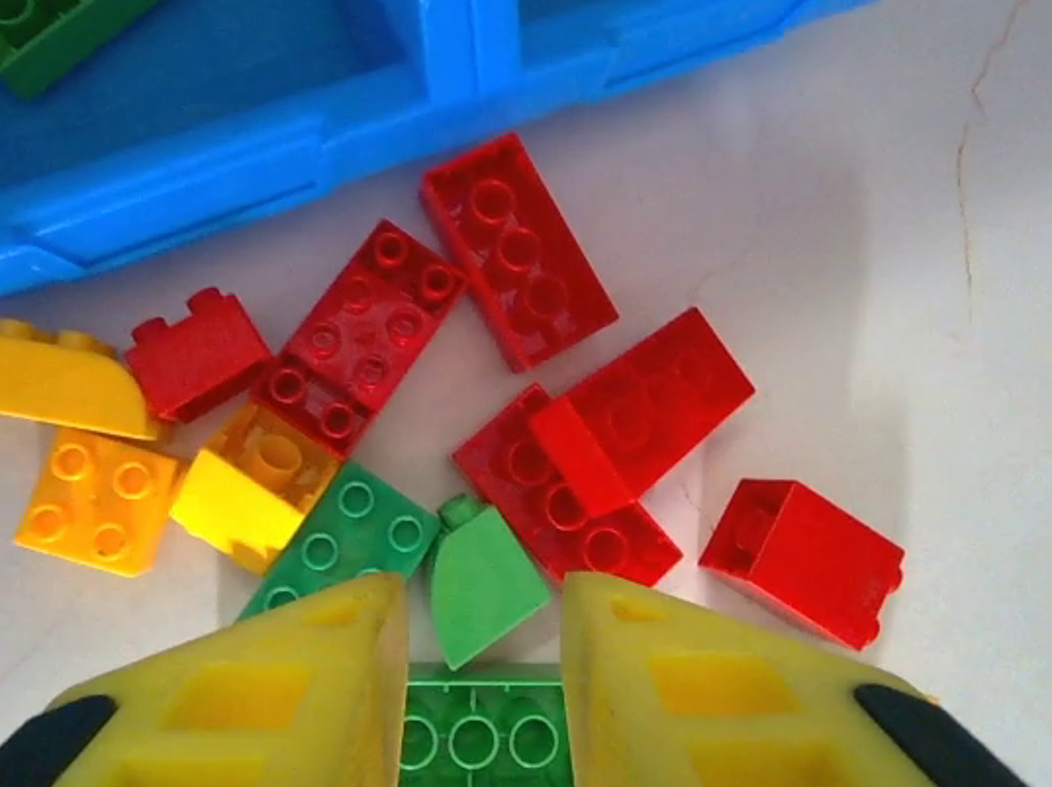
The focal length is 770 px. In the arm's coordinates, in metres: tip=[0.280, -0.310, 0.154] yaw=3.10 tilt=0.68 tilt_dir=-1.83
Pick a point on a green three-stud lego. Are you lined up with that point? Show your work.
Green three-stud lego: at (471, 739)
Going straight down, the gripper lands at: (408, 550)
Error right in the image ≈ 0.017 m
Error up in the image ≈ -0.048 m
Image right, in the arm's axes = (cos(yaw), sin(yaw)) = (cos(3.10), sin(3.10)) = (-0.999, 0.042)
Image up, in the arm's axes = (-sin(yaw), cos(yaw)) = (-0.042, -0.999)
Move = error right * image right + error up * image up = 0.017 * (-0.999, 0.042) + (-0.048) * (-0.042, -0.999) = (-0.015, 0.049) m
Goal = tip + move = (0.280, -0.310) + (-0.015, 0.049) = (0.265, -0.261) m
Distance to move = sqrt((-0.015)^2 + 0.049^2) = 0.051 m
Lined up (within 0.02 m)? 0.051 >= 0.02, so no
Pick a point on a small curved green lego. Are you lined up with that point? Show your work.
Small curved green lego: at (486, 588)
Going straight down, the gripper lands at: (408, 550)
Error right in the image ≈ 0.019 m
Error up in the image ≈ -0.009 m
Image right, in the arm's axes = (cos(yaw), sin(yaw)) = (cos(3.10), sin(3.10)) = (-0.999, 0.042)
Image up, in the arm's axes = (-sin(yaw), cos(yaw)) = (-0.042, -0.999)
Move = error right * image right + error up * image up = 0.019 * (-0.999, 0.042) + (-0.009) * (-0.042, -0.999) = (-0.019, 0.010) m
Goal = tip + move = (0.280, -0.310) + (-0.019, 0.010) = (0.261, -0.300) m
Distance to move = sqrt((-0.019)^2 + 0.010^2) = 0.021 m
Lined up (within 0.02 m)? 0.021 >= 0.02, so no
